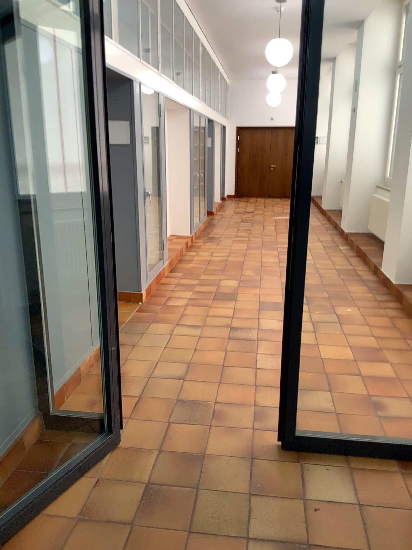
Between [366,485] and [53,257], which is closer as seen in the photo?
[366,485]

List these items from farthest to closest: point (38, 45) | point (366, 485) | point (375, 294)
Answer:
1. point (375, 294)
2. point (38, 45)
3. point (366, 485)

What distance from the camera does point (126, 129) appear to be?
448cm

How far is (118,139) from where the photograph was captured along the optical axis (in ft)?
14.4

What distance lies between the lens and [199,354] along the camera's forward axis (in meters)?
3.52

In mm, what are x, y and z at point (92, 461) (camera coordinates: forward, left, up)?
(2328, 576, -984)

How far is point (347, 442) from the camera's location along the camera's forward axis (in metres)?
2.38

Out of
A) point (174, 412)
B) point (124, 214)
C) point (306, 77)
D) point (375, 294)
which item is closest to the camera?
point (306, 77)

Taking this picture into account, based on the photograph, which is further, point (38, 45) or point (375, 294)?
point (375, 294)

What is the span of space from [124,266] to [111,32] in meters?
2.19

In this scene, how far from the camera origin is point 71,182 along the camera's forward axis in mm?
2818

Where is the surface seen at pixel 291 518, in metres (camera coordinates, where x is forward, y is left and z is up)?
(2.00, -0.38, -1.09)

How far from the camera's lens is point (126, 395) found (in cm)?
297

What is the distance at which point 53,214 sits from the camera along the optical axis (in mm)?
2648

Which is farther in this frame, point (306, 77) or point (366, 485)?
point (366, 485)

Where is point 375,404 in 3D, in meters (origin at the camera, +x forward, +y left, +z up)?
(2.86, -1.07, -0.84)

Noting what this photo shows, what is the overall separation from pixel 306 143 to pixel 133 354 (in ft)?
7.31

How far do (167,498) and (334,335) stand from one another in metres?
2.28

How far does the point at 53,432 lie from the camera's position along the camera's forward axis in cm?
261

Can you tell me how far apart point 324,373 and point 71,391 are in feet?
5.74

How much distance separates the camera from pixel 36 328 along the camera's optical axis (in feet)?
7.98

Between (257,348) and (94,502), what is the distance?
186 centimetres

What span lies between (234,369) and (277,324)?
0.91m
